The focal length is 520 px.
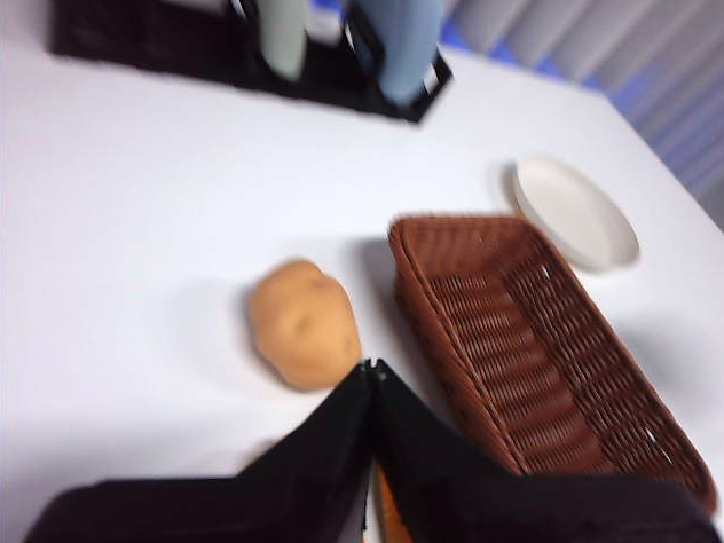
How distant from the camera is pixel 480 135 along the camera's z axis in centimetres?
73.5

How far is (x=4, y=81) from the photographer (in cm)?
40.2

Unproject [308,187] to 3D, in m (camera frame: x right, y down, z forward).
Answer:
(-0.050, -0.080, 0.491)

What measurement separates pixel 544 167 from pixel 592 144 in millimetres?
258

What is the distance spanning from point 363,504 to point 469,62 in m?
0.888

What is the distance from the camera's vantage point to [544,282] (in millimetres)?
482

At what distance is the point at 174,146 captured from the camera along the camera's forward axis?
1.455 feet

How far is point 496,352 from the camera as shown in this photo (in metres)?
0.444

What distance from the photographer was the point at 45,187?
0.363m

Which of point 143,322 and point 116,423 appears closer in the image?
point 116,423

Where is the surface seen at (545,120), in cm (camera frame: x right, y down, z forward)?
(31.4, -25.8, 88.8)

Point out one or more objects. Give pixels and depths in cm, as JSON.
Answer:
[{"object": "white plate", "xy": [574, 210], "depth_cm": 71.7}]

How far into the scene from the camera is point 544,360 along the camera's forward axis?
468 mm

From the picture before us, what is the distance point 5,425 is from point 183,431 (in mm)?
88

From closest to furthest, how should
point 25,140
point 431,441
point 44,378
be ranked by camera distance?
point 431,441 → point 44,378 → point 25,140

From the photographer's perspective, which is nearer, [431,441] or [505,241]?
[431,441]

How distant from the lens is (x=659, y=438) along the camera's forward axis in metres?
0.401

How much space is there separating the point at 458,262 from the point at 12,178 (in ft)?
1.162
